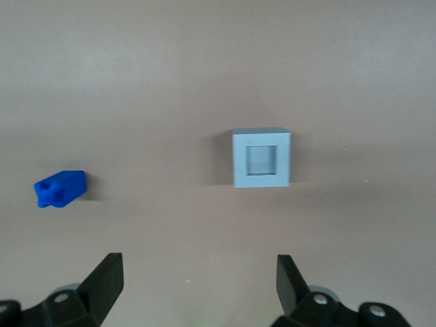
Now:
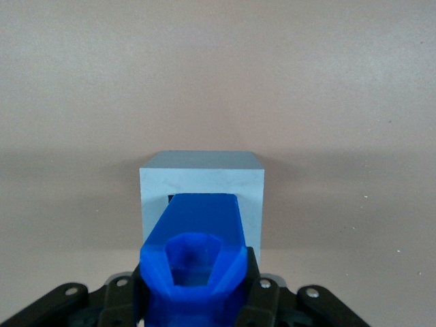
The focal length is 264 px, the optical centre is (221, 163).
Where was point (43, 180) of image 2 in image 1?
[168, 148]
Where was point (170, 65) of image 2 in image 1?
[236, 83]
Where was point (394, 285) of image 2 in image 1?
[366, 202]
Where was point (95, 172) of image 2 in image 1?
[196, 142]
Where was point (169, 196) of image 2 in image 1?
[246, 147]
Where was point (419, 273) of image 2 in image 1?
[380, 194]
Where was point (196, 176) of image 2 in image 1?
[258, 137]
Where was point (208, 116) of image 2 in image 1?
[257, 109]
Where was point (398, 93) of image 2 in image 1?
[360, 91]
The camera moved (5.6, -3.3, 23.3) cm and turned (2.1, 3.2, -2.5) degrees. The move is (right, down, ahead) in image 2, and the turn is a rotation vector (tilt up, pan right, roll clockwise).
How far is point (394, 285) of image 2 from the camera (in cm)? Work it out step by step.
Same point in image 1: (366, 202)
Lens distortion: small
With the camera's turn undone = (366, 202) rotated by (-2.1, -3.2, 2.5) degrees = (346, 217)
Disparity in y = 217 − 285 = -68 px
Pixels from centre = 217 − 163 = 54 px
Depth = (focal length × move down − pixels from centre × move ahead) ÷ disparity = (264 × (-3.3) − 54 × 23.3) ÷ (-68) = (-871.2 − 1258.2) ÷ (-68) = -2129.4 ÷ (-68) = 31.3 cm
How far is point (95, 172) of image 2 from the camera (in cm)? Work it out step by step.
Same point in image 1: (196, 142)
Lens distortion: small
With the camera's turn undone = (196, 142) rotated by (-2.1, -3.2, 2.5) degrees = (182, 150)
Disparity in x = 182 − 95 = 87 px
Pixels from centre = 182 − 221 = -39 px
Depth = (focal length × move right − pixels from centre × move ahead) ÷ disparity = (264 × 5.6 − (-39) × 23.3) ÷ 87 = (1478.4 − (-908.7)) ÷ 87 = 2387.1 ÷ 87 = 27.4 cm
